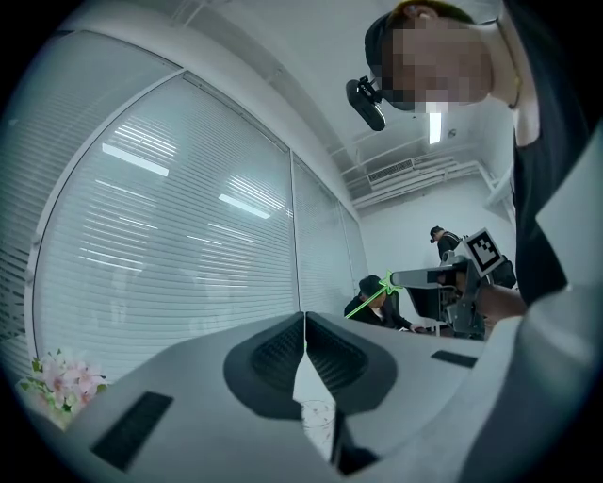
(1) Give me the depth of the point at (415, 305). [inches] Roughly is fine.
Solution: 8 inches.
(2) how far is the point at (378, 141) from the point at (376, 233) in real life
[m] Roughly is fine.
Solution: 1.79 meters.
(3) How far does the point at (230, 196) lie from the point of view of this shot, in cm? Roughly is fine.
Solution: 61 centimeters.
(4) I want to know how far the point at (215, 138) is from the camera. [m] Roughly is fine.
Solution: 0.58 meters.
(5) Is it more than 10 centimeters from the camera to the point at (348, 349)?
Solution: No.
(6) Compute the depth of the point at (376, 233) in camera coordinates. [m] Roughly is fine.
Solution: 2.74 meters.
